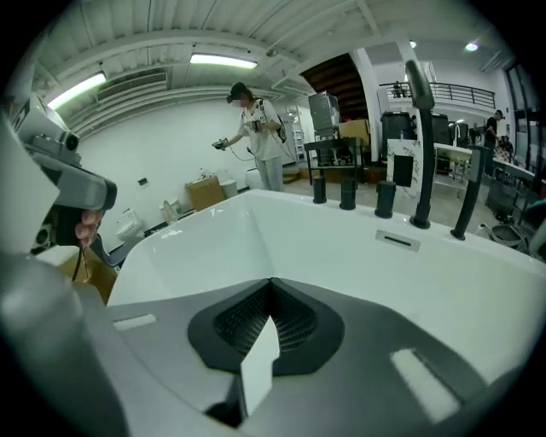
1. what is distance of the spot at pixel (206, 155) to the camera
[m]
approximately 2.706 m
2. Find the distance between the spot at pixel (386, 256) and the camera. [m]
approximately 0.257 m
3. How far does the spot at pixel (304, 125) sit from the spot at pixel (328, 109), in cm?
approximately 203.7 cm
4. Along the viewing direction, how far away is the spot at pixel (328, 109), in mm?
approximately 2147 mm
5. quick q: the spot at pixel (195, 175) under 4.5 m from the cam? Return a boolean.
true
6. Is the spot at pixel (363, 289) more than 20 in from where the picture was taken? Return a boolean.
false
